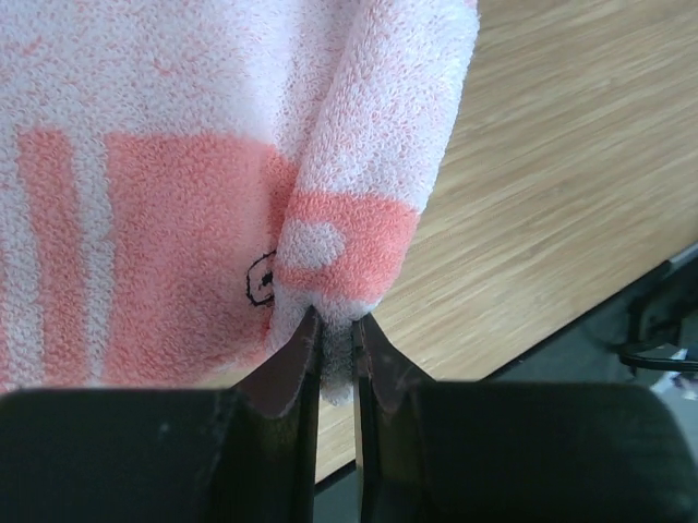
What's the camera depth reading for the spot at (x=143, y=40)?
[A] 16 cm
[B] 7 cm
[C] 11 cm
[D] 23 cm
C
How far is the spot at (x=455, y=181) away from the spot at (x=592, y=17)?
[A] 9 cm
[B] 5 cm
A
Need to know the nearer one: the spot at (x=466, y=260) or the spot at (x=312, y=356).
[A] the spot at (x=312, y=356)
[B] the spot at (x=466, y=260)
A
Taking depth into account, what's the distance between the spot at (x=413, y=270) and the spot at (x=104, y=295)?
[A] 23 cm
[B] 12 cm
B
Kindly provide the distance between the spot at (x=312, y=356) and the spot at (x=143, y=40).
[A] 18 cm
[B] 9 cm
[C] 35 cm
B
Please report how much more distance separates the camera from the spot at (x=592, y=17) than from the spot at (x=104, y=295).
[A] 3 cm
[B] 6 cm
B
